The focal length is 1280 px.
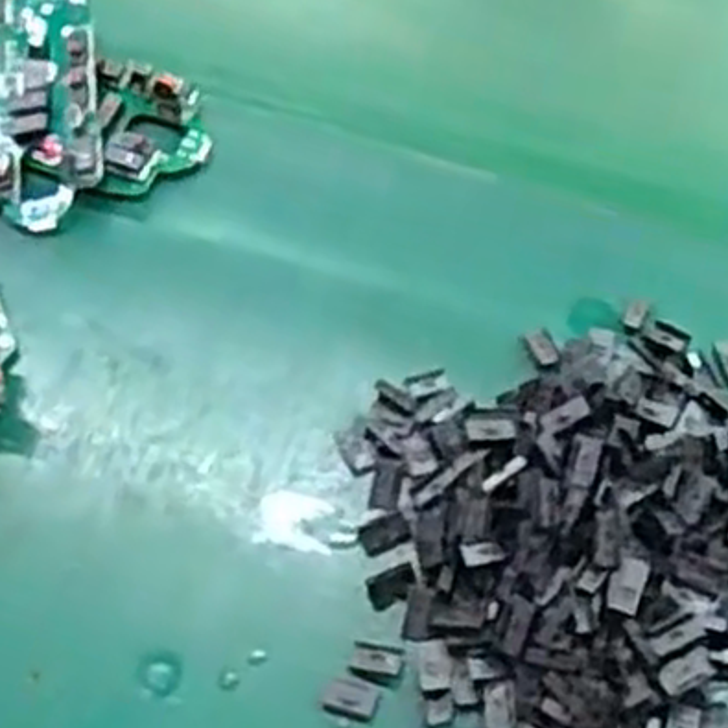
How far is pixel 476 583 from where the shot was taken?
343mm

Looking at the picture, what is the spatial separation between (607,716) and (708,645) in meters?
0.03

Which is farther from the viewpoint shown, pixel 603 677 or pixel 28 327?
pixel 28 327

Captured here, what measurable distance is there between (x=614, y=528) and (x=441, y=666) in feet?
0.19

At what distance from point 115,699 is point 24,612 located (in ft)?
0.12

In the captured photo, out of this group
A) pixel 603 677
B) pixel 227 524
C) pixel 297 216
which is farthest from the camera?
pixel 297 216

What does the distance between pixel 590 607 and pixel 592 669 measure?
0.63 inches

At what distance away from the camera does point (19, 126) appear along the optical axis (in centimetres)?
42.1

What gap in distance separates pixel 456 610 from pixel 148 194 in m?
0.17

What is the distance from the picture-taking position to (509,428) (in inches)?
14.26

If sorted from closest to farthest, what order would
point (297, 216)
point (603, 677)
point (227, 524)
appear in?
1. point (603, 677)
2. point (227, 524)
3. point (297, 216)

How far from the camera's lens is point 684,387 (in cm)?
37.0

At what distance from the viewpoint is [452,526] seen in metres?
0.35

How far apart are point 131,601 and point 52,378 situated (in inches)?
2.99

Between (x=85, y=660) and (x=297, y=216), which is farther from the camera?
(x=297, y=216)

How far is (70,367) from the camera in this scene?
0.39m

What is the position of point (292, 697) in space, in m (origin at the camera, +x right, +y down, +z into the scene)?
(-0.018, 0.087, 0.342)

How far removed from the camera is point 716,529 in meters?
0.35

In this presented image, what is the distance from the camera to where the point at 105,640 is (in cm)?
35.2

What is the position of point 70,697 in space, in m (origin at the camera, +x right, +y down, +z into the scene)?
(-0.076, 0.086, 0.345)

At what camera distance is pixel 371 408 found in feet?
1.24

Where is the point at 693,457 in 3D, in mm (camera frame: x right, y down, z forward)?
(92, 26, 352)

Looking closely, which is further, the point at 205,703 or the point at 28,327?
the point at 28,327
